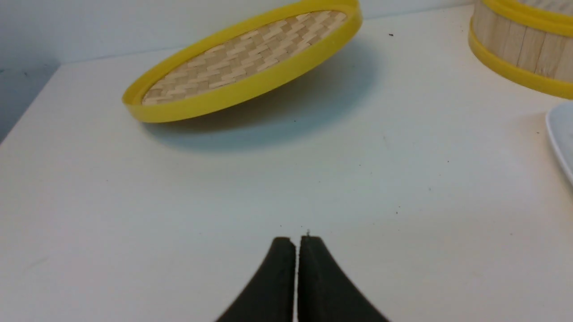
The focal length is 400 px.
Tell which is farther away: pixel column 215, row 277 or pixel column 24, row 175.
It's pixel column 24, row 175.
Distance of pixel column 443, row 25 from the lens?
It's roughly 509 mm from the lens.
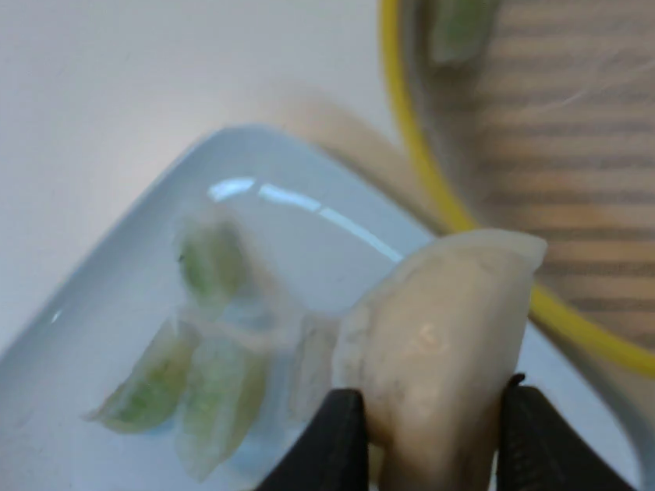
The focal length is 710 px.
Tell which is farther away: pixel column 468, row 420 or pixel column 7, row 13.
It's pixel column 7, row 13.
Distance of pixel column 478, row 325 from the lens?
It's roughly 106 mm from the lens.
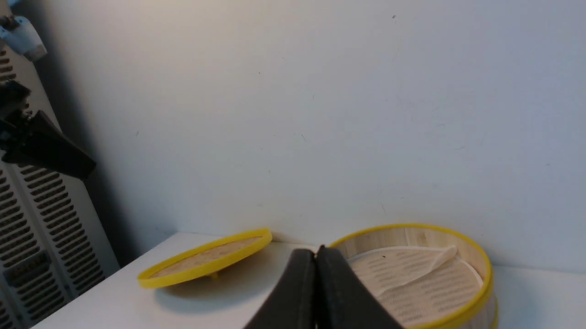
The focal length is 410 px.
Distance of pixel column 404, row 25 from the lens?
It's roughly 581 mm from the lens.
